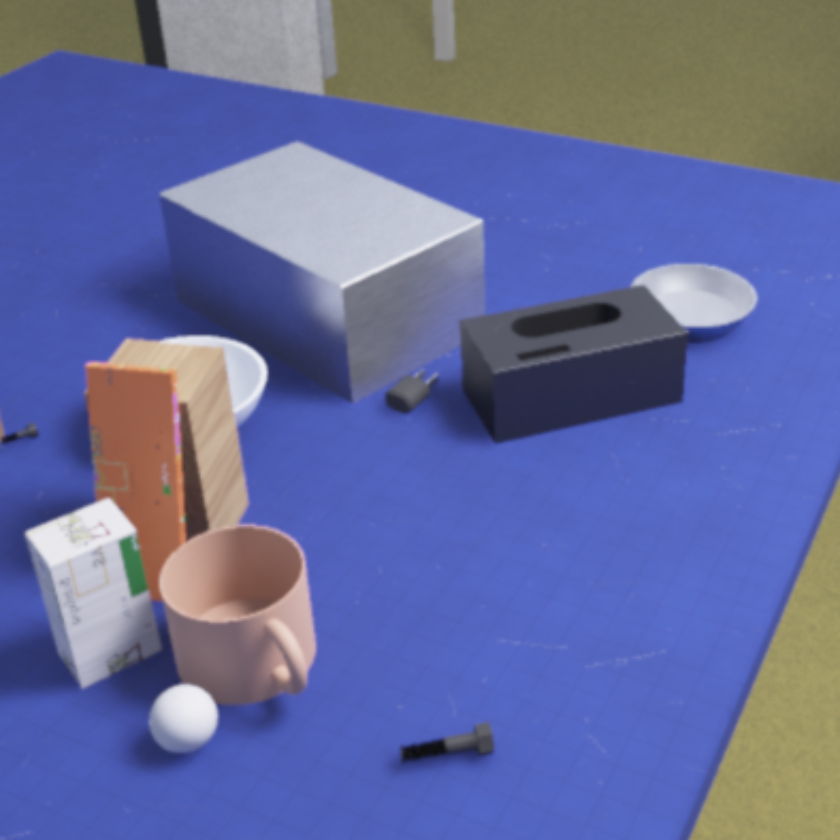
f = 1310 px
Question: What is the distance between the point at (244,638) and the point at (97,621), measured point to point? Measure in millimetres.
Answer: 90

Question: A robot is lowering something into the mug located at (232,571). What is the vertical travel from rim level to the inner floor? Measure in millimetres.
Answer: 56

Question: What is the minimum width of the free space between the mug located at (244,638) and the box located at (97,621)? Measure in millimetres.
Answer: 11

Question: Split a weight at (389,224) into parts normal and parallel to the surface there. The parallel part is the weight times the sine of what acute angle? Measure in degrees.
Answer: 0

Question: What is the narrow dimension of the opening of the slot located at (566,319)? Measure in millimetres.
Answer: 31

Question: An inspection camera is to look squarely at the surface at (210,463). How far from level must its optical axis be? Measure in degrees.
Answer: 0

